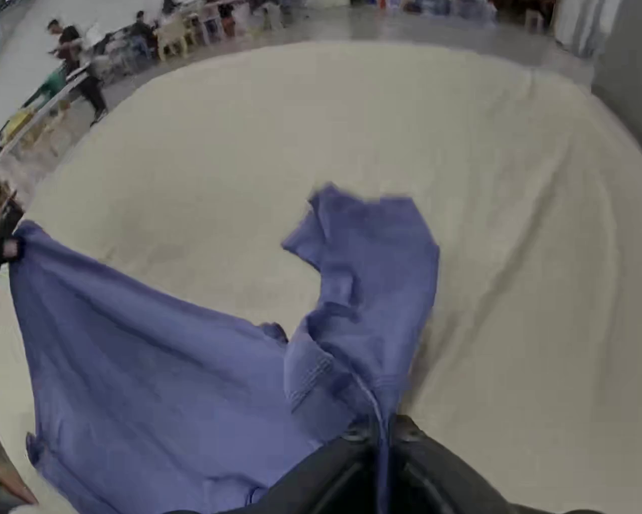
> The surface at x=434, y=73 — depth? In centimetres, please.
approximately 61.2 cm
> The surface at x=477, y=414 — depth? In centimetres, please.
approximately 19.9 cm
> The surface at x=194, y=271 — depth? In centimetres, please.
approximately 34.3 cm
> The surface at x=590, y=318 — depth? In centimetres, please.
approximately 21.8 cm
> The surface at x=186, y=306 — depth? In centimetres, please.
approximately 31.2 cm
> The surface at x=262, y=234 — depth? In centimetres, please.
approximately 35.7 cm
